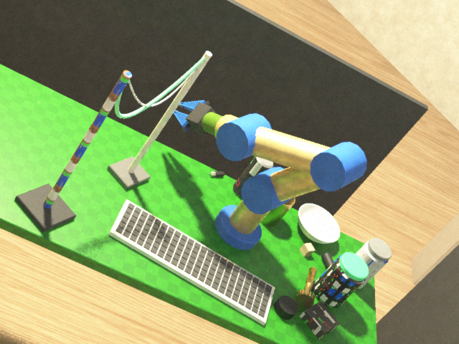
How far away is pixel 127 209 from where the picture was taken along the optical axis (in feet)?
7.813

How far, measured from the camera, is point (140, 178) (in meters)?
2.485

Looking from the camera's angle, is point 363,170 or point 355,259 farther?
point 355,259

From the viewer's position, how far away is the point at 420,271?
416.7 centimetres

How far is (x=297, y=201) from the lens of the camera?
321.1cm

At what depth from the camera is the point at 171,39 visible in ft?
9.374

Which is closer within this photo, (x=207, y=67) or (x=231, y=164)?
(x=207, y=67)

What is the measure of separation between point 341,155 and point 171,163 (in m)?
0.538

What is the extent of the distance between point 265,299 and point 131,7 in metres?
0.946

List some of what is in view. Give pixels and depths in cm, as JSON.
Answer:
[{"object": "cap", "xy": [285, 307], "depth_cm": 242.4}, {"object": "cube", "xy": [307, 249], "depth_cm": 262.4}]

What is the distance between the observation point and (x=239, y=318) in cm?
235.1

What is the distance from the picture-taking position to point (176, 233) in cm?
241.4

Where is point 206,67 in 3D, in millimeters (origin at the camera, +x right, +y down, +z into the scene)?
(-69, -309, 2910)

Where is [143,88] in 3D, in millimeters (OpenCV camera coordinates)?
(-259, -253, 2977)

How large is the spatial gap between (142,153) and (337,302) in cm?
63.1

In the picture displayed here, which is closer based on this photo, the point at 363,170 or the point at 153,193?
the point at 363,170

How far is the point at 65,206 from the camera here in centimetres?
228.5

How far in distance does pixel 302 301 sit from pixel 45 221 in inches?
27.00
